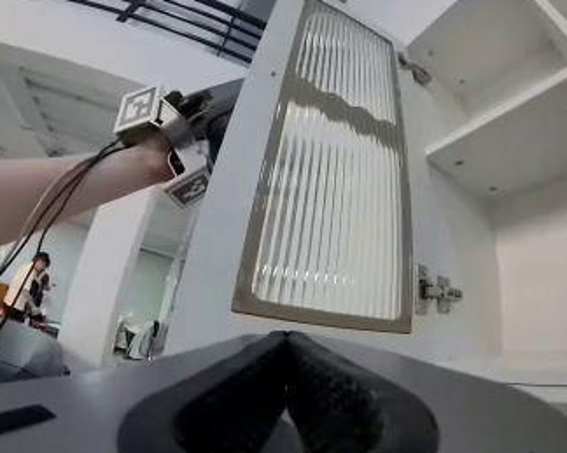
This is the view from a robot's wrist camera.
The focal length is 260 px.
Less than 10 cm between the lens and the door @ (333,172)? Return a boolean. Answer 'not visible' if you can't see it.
False

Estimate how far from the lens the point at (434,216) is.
35.4 cm.

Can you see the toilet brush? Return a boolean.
False

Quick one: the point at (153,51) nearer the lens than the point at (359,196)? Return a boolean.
False

